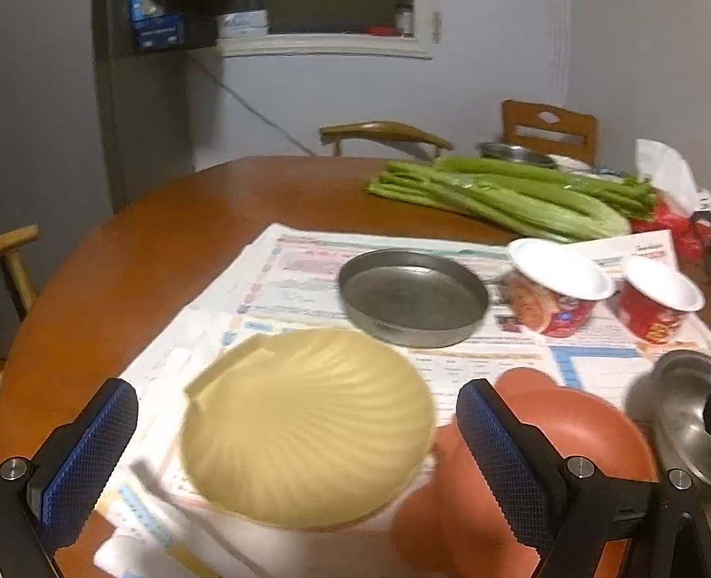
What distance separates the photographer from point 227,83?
50.87 inches

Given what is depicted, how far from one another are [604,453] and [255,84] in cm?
149.1

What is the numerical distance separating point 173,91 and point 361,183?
2.969 ft

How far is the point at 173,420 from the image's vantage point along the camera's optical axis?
228 millimetres

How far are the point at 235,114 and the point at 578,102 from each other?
1368 millimetres

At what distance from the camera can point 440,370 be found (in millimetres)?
288

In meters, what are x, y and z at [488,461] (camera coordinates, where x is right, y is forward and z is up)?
(0.036, 0.094, -0.045)

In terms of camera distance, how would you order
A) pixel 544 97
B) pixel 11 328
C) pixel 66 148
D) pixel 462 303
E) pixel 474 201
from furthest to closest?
pixel 544 97 → pixel 11 328 → pixel 66 148 → pixel 474 201 → pixel 462 303

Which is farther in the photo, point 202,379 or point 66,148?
point 66,148

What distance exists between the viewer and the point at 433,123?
1.44 m

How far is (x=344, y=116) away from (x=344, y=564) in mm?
1471

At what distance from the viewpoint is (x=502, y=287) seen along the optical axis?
397 millimetres

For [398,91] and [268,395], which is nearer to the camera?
[268,395]

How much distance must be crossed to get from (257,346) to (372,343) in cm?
7.9

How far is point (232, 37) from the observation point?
1201 mm

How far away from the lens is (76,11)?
563mm

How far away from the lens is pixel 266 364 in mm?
267

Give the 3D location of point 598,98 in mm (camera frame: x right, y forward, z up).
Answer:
(933, 1170, 676)

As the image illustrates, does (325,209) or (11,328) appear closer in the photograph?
(325,209)

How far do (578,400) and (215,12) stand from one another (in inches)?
63.32

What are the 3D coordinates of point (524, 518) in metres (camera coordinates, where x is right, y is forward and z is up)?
(0.039, 0.073, -0.050)

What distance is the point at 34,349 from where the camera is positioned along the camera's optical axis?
0.843 ft

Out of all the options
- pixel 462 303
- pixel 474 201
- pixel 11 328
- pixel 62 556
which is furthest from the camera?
pixel 11 328
